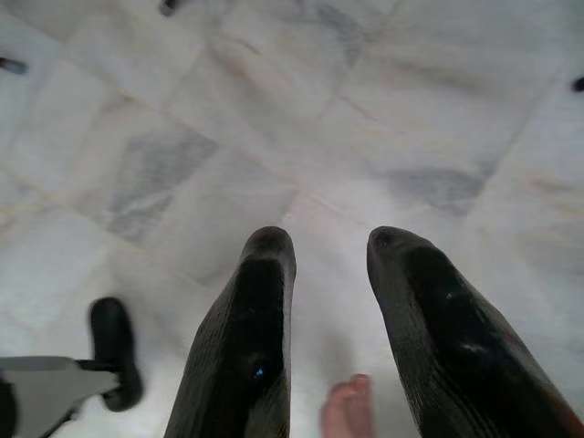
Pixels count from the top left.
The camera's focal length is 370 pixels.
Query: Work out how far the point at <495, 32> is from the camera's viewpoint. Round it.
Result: 79 centimetres
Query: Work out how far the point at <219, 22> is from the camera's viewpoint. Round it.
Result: 74 centimetres
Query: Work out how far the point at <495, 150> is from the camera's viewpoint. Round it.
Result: 66 centimetres
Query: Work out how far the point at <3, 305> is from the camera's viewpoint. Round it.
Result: 68 centimetres
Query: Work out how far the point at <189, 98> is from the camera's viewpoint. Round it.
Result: 72 centimetres
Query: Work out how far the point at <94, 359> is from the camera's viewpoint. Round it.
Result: 60 centimetres
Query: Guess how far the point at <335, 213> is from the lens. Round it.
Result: 66 centimetres
